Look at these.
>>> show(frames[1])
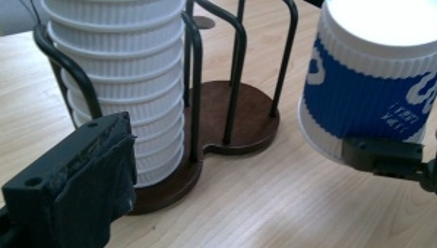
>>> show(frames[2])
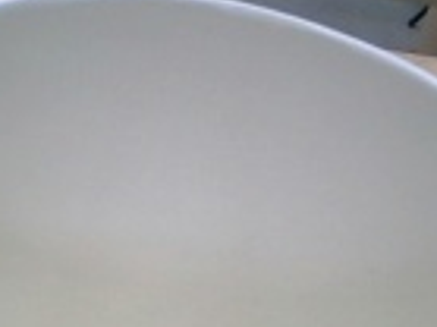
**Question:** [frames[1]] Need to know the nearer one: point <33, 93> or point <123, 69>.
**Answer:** Point <123, 69>

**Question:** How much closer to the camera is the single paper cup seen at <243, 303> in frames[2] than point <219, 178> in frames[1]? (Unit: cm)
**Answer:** 17.4 cm

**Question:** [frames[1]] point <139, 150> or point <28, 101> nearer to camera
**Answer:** Point <139, 150>

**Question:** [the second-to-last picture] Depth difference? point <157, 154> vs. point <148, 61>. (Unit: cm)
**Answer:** 5.4 cm

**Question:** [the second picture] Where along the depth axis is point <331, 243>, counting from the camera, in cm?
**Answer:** 9.5 cm

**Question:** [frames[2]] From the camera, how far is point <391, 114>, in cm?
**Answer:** 8.6 cm

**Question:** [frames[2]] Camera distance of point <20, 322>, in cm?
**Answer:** 9.8 cm

